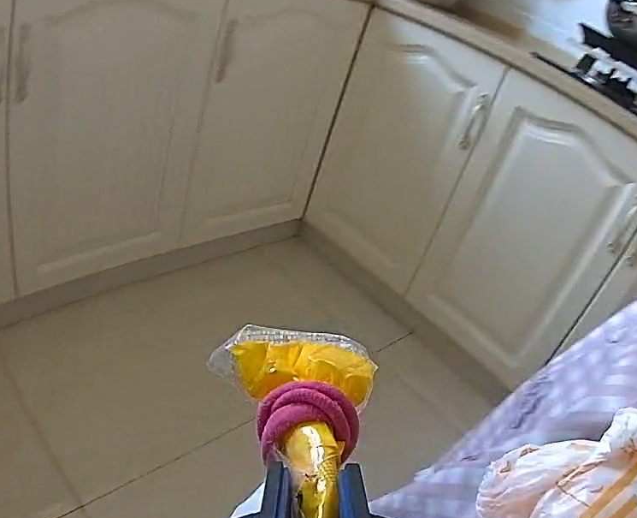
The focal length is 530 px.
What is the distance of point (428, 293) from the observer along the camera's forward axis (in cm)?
134.3

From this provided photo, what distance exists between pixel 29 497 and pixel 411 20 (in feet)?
4.228

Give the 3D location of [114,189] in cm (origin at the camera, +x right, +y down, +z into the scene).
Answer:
(-42.5, -15.6, 105.4)

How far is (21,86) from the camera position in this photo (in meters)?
0.772

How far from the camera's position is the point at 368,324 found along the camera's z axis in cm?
140.4

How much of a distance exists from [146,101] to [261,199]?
1.644 feet

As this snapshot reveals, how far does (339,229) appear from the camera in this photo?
1.512 metres

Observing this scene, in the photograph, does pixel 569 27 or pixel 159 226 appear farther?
pixel 569 27

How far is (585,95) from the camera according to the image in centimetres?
94.3

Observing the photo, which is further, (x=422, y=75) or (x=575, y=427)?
(x=422, y=75)

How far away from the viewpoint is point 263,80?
117.0 centimetres

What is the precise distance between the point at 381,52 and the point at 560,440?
3.858 feet

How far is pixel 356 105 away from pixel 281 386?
131.0cm

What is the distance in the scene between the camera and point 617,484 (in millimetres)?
135

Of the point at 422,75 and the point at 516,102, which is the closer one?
the point at 516,102

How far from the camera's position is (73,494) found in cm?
77.6

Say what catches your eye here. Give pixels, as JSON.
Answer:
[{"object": "pink hair band", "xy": [303, 398]}]

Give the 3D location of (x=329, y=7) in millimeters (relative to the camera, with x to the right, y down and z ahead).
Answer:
(27, -604, 1167)
